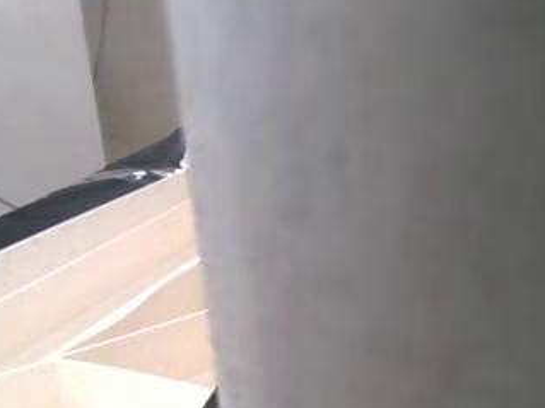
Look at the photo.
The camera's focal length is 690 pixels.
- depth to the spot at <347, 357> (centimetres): 5.1
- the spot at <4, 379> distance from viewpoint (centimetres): 27.4
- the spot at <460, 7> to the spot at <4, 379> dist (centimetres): 27.0
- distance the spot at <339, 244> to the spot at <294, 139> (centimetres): 0.8
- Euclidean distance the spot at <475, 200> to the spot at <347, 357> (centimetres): 1.6
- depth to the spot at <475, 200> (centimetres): 4.4
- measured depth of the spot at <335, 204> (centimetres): 4.8
